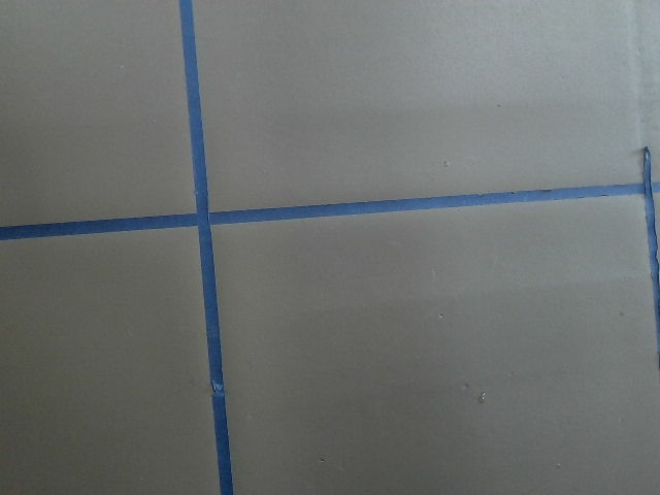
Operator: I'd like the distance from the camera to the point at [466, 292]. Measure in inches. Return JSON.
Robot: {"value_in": 16.4}
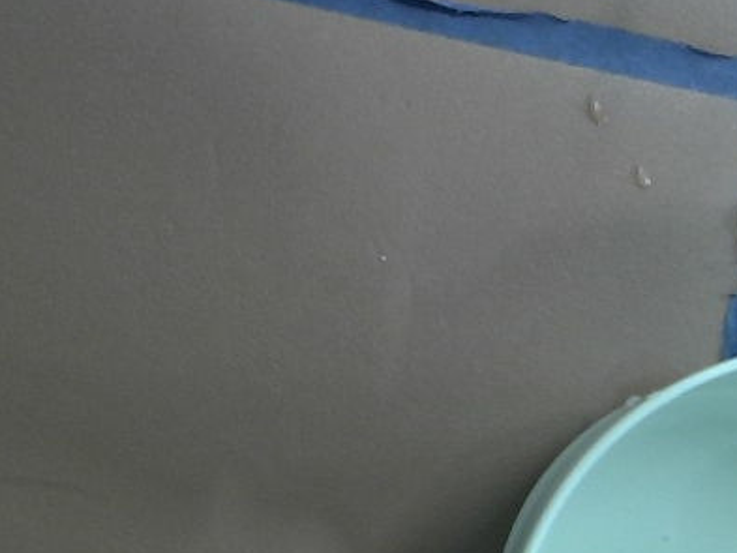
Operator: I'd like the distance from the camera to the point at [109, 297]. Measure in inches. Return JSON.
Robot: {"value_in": 7.3}
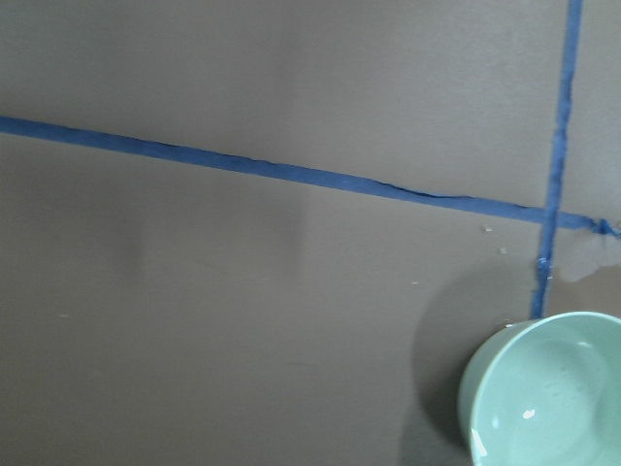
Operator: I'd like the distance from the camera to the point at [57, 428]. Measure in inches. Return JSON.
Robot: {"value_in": 10.5}
